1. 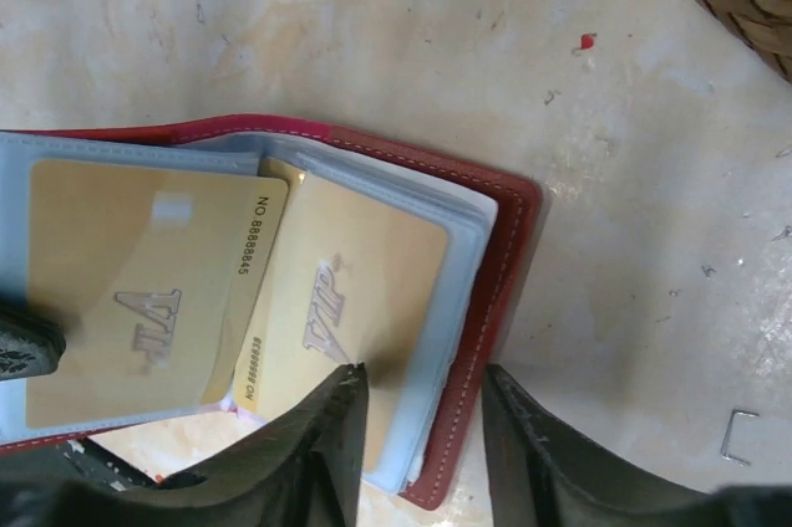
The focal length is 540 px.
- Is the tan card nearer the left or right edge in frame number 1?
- left
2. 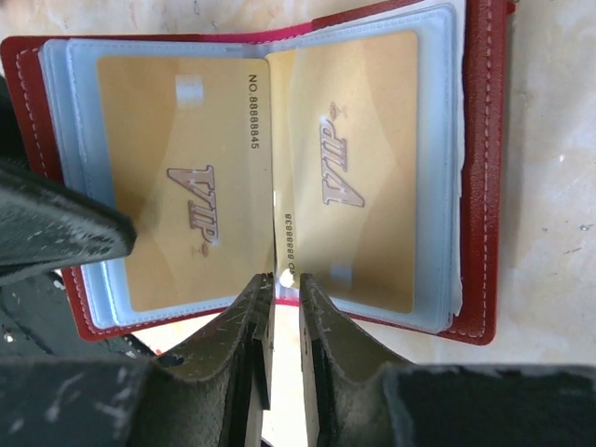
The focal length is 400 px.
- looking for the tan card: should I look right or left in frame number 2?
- left
